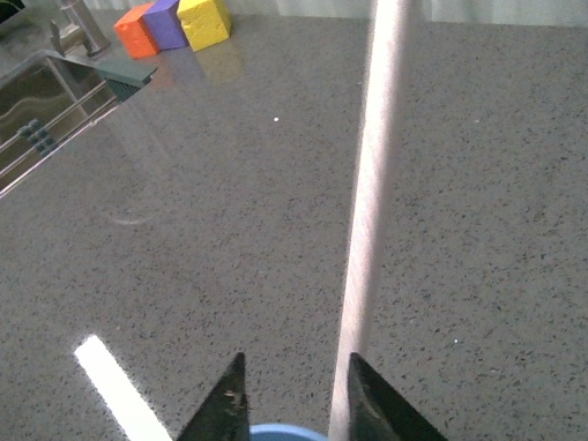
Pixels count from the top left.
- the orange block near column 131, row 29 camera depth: 745 millimeters
